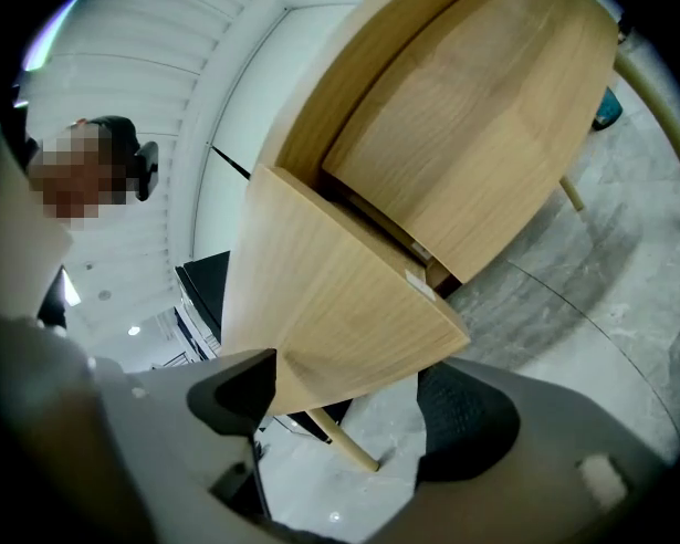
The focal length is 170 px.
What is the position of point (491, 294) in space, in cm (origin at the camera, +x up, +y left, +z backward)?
(-8.6, -56.2, -48.5)

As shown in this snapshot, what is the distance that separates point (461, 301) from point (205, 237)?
8.866 ft

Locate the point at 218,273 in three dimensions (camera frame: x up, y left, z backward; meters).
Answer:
(-0.009, 0.630, -0.758)

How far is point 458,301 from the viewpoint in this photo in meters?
0.65

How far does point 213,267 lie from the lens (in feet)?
2.51

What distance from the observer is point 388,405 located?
486 mm

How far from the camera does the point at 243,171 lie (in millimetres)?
1265

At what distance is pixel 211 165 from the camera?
1413 millimetres

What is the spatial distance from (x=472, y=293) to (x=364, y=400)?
2.191ft

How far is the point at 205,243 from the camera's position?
190.2cm

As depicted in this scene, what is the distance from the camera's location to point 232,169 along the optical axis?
50.59 inches

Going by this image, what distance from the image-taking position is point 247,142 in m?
1.15

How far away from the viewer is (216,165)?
4.523 feet

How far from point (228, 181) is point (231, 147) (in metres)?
0.35

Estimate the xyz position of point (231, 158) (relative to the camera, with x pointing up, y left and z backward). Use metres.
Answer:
(1.108, 1.071, -1.286)

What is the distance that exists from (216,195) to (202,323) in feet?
5.18
